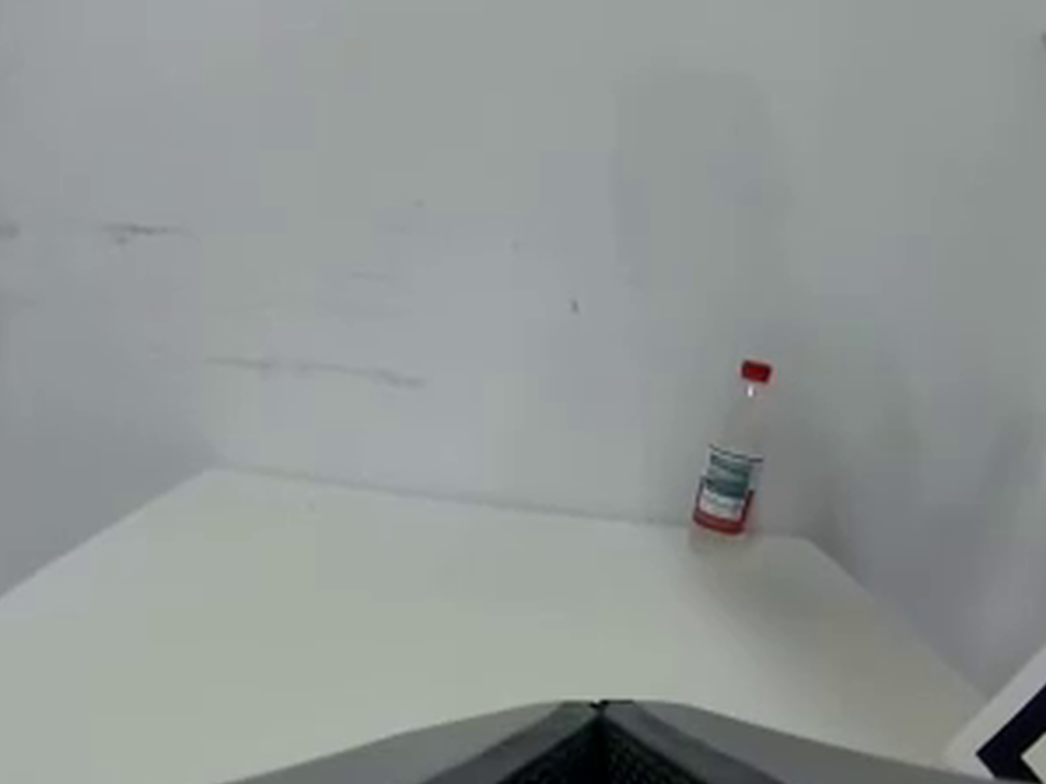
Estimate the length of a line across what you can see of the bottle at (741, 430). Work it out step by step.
Actual size ≈ 19.5 cm
Edge pixels: (717, 529), (759, 363)
Size in pixels = √((759 − 717)² + (529 − 363)²) = 171 px
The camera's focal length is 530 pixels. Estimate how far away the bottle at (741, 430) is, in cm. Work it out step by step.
Depth = focal length × actual size ÷ size in pixels = 530 × 19.5 ÷ 171 = 60.4 cm
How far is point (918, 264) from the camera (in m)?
0.68
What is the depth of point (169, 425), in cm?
60.1
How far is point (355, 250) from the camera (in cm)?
59.2
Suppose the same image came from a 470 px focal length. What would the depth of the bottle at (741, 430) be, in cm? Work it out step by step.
Depth = focal length × actual size ÷ size in pixels = 470 × 19.5 ÷ 171 = 53.6 cm
